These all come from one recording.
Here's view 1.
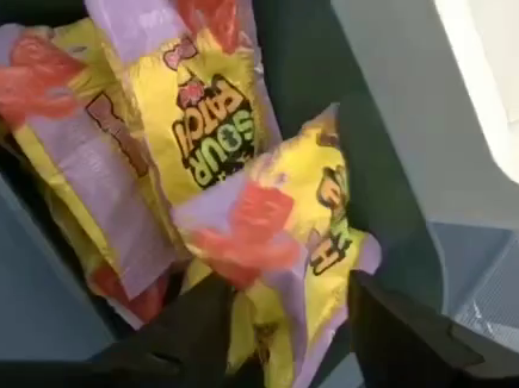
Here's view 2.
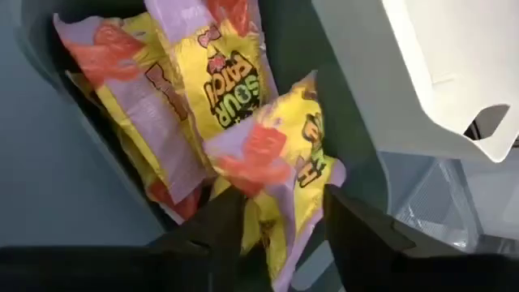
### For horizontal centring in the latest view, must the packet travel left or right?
Right

